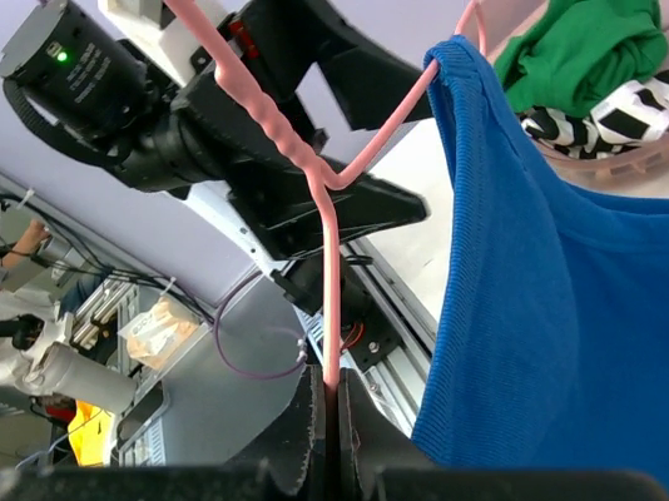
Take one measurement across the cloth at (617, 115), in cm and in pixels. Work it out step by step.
Physical span ≈ 5.5 cm
Opposite edges: (611, 93), (627, 149)
Span in the image = √((627 − 611)² + (149 − 93)²) = 58 px
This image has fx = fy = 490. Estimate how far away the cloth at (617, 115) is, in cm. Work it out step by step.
Distance = focal length × physical span / span in the image = 490 × 5.5 / 58 = 46.5 cm
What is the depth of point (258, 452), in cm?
8.0
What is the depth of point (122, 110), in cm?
27.3
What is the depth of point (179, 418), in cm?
86.7
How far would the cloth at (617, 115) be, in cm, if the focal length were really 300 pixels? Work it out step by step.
Distance = focal length × physical span / span in the image = 300 × 5.5 / 58 = 28.4 cm
